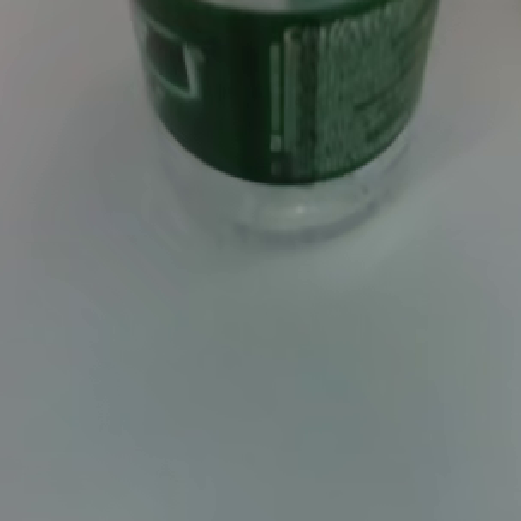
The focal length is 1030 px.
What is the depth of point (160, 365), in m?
0.232
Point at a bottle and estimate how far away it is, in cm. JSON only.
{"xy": [285, 100], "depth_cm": 18.6}
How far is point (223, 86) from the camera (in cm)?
18.5
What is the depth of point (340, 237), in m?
0.243
